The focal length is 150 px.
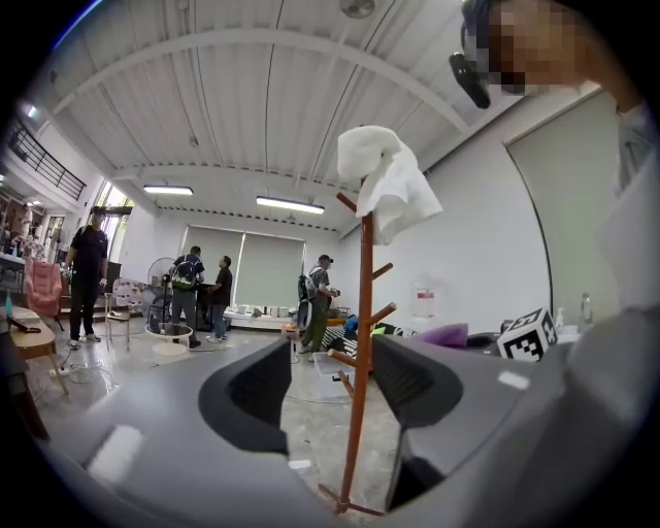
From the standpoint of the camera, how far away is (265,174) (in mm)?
2187

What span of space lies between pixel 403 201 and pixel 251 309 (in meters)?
4.194

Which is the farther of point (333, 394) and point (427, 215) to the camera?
point (333, 394)

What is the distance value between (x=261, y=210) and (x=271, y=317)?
262.3 centimetres

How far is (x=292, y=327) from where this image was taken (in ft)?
10.411

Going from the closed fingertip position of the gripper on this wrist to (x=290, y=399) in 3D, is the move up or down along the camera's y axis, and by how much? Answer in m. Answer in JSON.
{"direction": "down", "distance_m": 1.275}

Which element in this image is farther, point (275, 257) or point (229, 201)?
point (275, 257)

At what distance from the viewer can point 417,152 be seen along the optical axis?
1.650 m

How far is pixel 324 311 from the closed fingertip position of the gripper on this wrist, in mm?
2243

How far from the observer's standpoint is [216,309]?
2298 mm

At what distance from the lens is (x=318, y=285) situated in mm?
2293

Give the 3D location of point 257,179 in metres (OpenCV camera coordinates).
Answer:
(-1.203, -1.306, 2.163)

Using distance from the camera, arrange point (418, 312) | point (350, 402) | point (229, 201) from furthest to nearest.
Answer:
1. point (229, 201)
2. point (418, 312)
3. point (350, 402)

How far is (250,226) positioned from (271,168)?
2.183 metres

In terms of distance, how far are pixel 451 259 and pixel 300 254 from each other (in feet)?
11.647

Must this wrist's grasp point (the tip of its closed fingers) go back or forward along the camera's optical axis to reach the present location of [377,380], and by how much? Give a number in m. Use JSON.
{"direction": "back", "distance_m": 0.024}

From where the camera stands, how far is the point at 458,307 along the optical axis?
1280mm

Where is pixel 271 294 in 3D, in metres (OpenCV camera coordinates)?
(-1.596, 0.853, 3.851)

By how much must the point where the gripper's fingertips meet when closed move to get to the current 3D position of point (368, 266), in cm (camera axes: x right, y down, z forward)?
(8.2, -4.1, 27.3)

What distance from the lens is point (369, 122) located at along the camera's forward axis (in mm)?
1351

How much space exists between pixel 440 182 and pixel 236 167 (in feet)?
9.754

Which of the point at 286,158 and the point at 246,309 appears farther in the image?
the point at 246,309

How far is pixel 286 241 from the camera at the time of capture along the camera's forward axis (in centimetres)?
416.1

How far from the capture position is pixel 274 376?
68mm

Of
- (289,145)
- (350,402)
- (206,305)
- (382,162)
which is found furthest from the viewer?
(206,305)

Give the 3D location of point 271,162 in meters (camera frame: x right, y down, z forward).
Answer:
(-0.910, -1.483, 1.995)

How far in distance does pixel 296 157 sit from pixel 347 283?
2981mm
